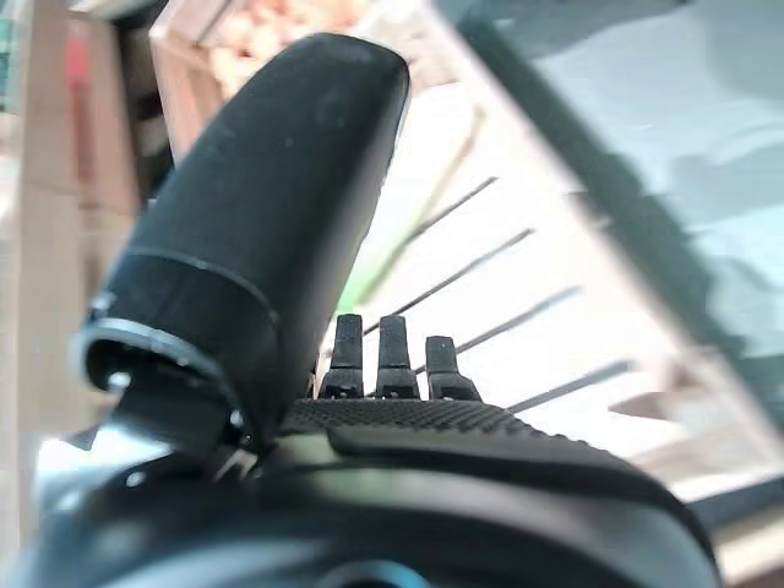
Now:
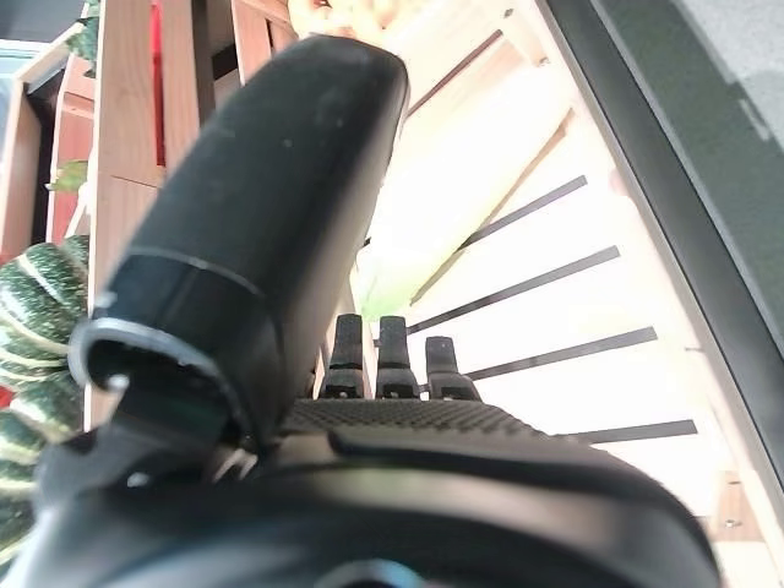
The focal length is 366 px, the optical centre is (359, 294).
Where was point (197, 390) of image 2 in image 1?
on the gripper
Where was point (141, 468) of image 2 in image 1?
on the gripper
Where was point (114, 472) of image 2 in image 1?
on the gripper
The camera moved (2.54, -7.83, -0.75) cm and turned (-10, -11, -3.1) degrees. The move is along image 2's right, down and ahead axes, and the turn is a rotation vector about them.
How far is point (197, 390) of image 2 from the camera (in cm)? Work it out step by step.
Same point in image 1: it moves with the camera, so can't triangulate
Depth ≈ 5.4 cm
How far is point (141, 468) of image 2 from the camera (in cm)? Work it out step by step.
Same point in image 1: it moves with the camera, so can't triangulate
Depth ≈ 4.9 cm
